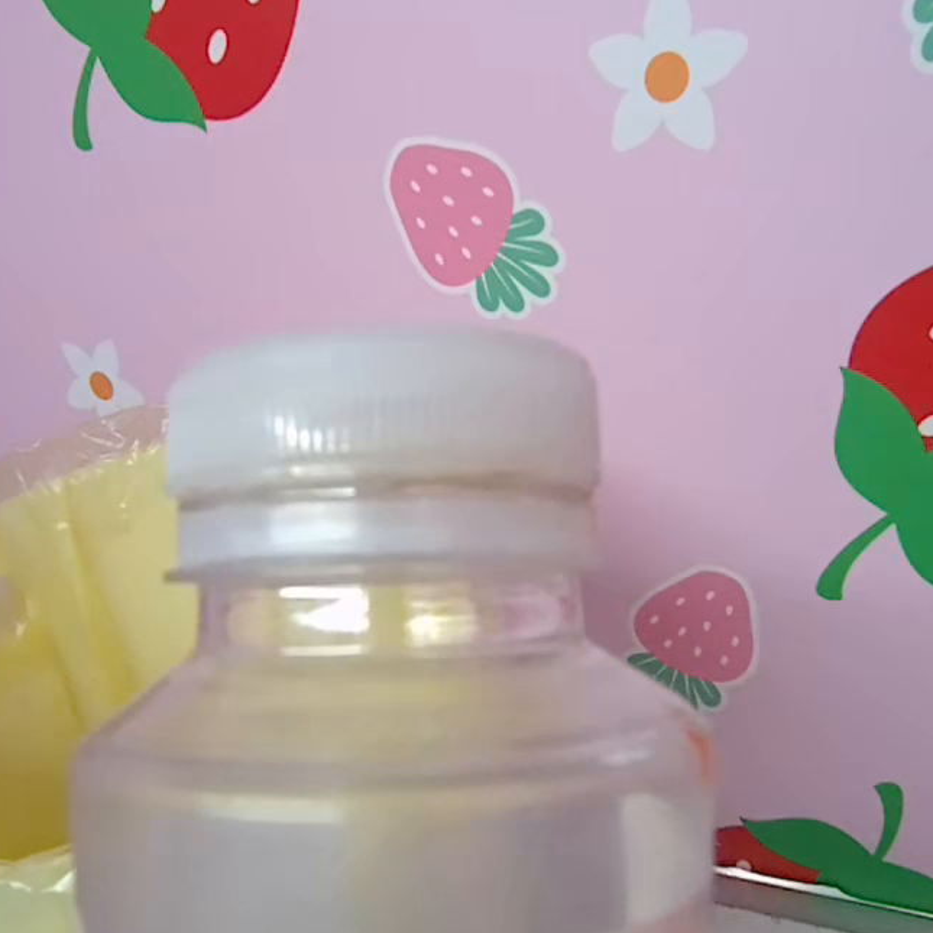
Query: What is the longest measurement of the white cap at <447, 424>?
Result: 3.6 cm
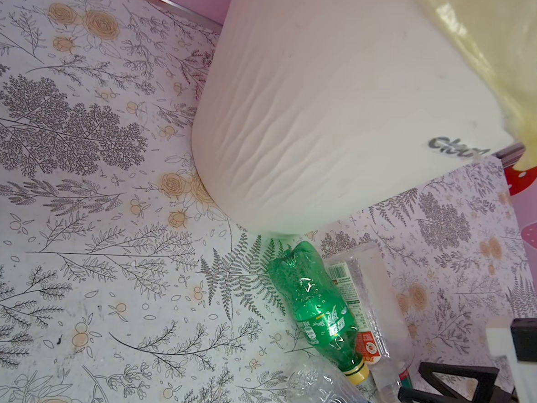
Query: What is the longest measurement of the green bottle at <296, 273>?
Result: 16.5 cm
